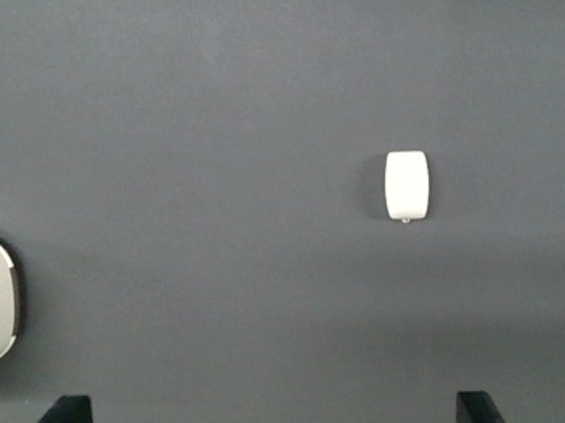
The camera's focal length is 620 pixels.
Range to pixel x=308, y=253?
60.4 centimeters
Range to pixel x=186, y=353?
63.2 centimeters
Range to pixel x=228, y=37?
57.3 centimeters
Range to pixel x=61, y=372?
64.7 centimeters
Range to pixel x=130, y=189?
60.7 centimeters
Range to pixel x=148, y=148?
59.8 centimeters
